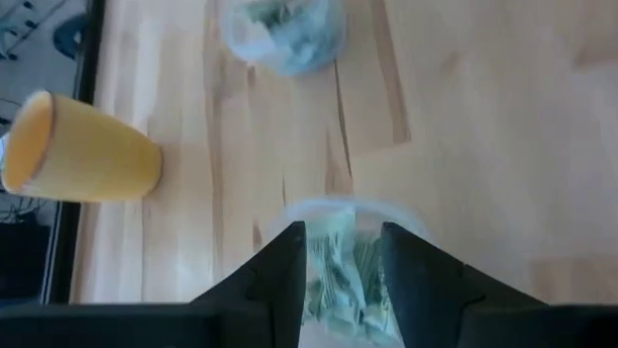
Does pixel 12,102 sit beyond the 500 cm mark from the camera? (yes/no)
No.
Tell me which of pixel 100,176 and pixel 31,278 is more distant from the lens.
Pixel 31,278.
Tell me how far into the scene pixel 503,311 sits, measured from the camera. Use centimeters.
4.8 cm.
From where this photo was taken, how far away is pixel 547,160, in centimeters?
16.5 cm.
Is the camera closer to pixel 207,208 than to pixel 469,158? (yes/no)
No.
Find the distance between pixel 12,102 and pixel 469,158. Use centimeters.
413.8 cm.
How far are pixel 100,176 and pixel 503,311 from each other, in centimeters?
30.8 cm.
